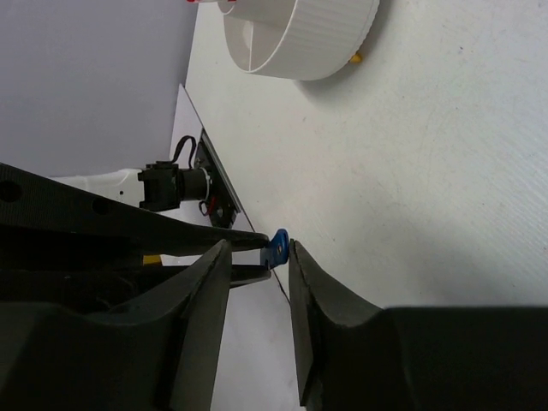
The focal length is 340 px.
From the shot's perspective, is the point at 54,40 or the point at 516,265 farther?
the point at 54,40

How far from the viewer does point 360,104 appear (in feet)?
1.04

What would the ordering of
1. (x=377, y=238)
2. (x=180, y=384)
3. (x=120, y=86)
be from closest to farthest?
(x=180, y=384)
(x=377, y=238)
(x=120, y=86)

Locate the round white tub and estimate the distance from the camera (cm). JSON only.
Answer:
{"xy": [300, 34], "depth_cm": 25.5}

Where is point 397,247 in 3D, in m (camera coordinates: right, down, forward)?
(0.107, 0.032, 0.291)

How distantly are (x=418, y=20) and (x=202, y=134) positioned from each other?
513mm

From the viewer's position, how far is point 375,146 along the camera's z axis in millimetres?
305

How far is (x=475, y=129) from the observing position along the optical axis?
0.746 feet

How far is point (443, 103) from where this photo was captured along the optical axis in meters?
0.25

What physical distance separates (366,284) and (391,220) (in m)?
0.07

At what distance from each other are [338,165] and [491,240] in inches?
6.46

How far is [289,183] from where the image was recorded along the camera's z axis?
43.2cm

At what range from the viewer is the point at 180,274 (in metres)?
0.10

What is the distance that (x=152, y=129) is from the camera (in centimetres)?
86.9

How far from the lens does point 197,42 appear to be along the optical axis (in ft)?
2.28

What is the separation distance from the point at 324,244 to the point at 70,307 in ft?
0.94

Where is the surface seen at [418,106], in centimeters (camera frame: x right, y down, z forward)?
(11.4, -8.2, 26.4)

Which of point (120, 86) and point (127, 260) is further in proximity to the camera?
point (120, 86)
